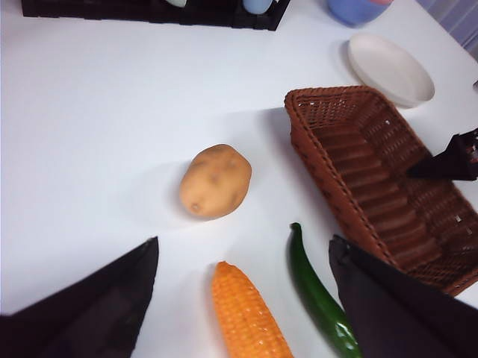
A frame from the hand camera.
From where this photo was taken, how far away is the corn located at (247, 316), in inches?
Roughly 10.6 inches.

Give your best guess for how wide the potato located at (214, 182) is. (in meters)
Something like 0.064 meters.

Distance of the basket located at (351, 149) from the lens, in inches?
19.4 inches, roughly.

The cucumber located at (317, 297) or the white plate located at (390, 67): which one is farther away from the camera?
My answer is the white plate.

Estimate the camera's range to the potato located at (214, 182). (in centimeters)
Roughly 32.0 centimeters.

